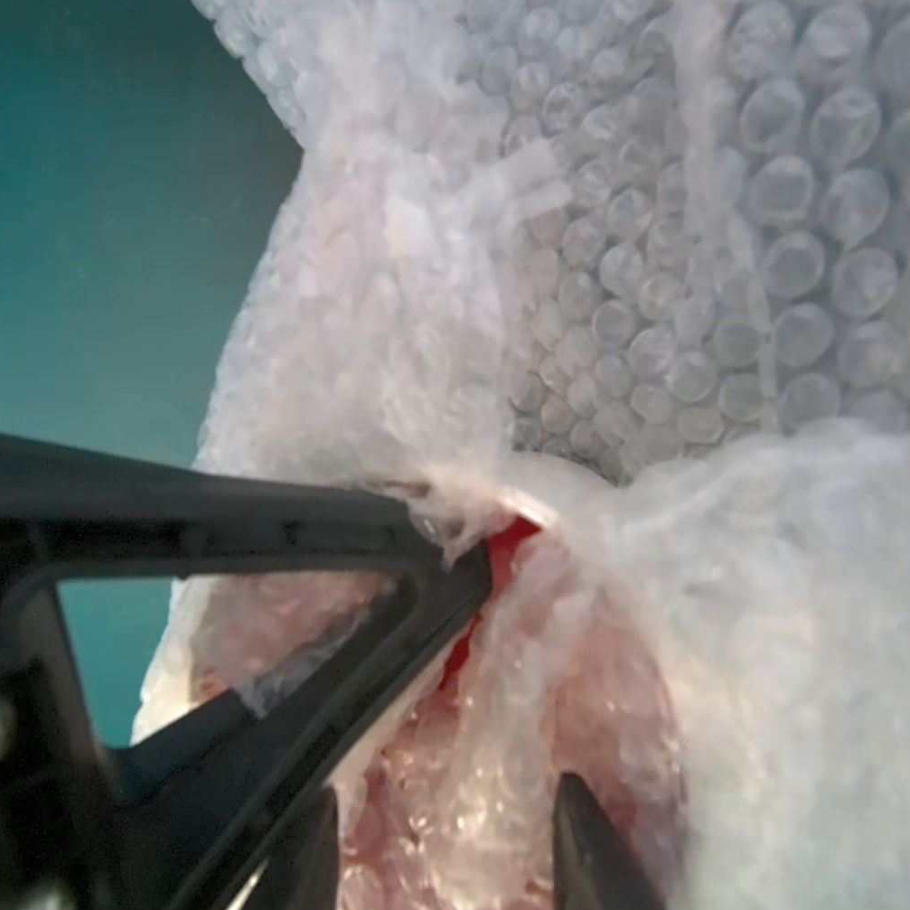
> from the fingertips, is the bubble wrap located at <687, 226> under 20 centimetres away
Yes
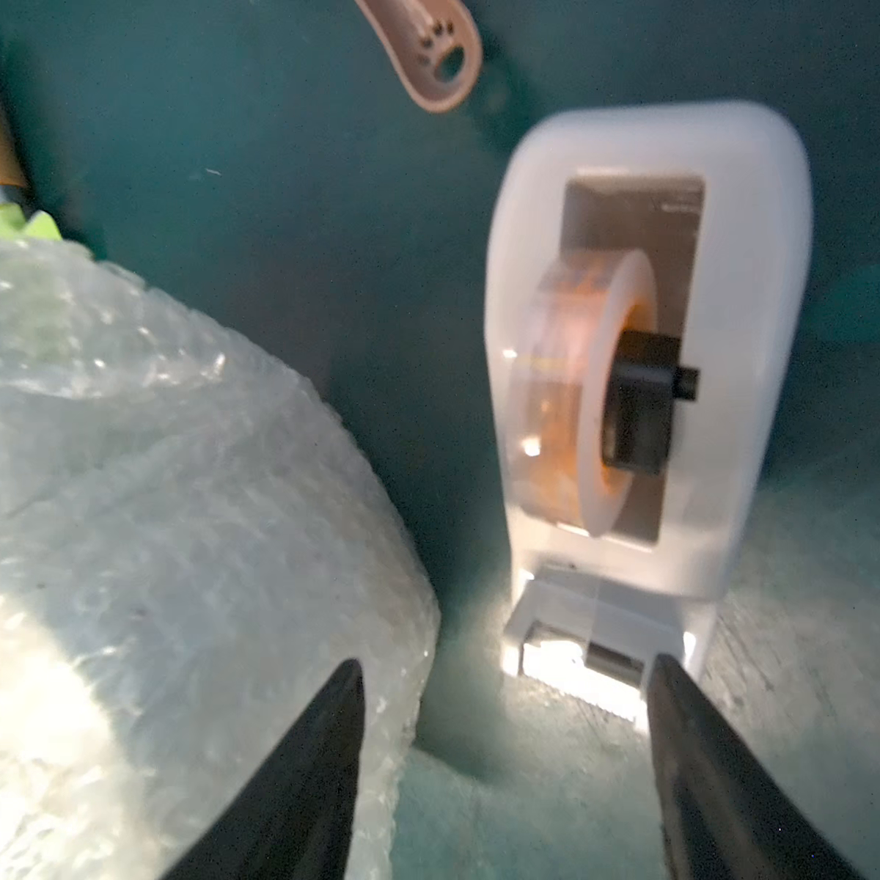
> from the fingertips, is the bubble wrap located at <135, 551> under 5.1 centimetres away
No
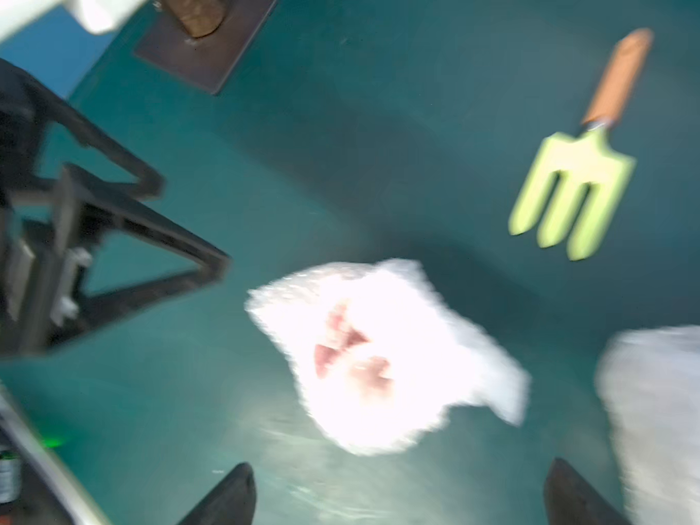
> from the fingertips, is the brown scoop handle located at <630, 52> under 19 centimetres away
No
